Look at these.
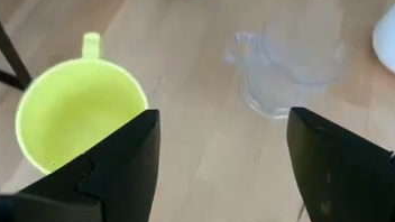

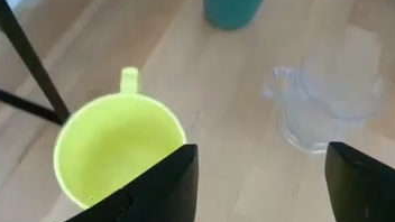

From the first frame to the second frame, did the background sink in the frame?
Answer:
Yes.
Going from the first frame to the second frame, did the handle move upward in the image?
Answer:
No.
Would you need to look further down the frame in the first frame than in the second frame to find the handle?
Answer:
No.
